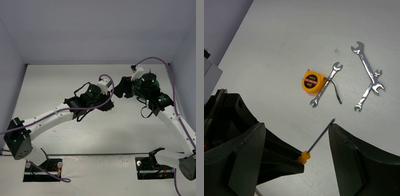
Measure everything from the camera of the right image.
Along the approach direction, how far must the gripper still advance to reach the tape measure strap @ (336, 93)? Measure in inches. Leave out the unit. Answer: 8
Quick check: the screwdriver @ (304, 156) or the round yellow-orange tape measure @ (312, 81), which is closer to the claw? Answer: screwdriver
How far away does the silver wrench @ (326, 84) sit from the point where this was shot? Measure in inches. Leave out the unit. Answer: 17
left shift needed to align gripper with the silver wrench @ (326, 84)? Answer: No.
I need to line up with the tape measure strap @ (336, 93). How far sideways? Measure in inches. Leave out the unit. Count right as positive. Answer: +4
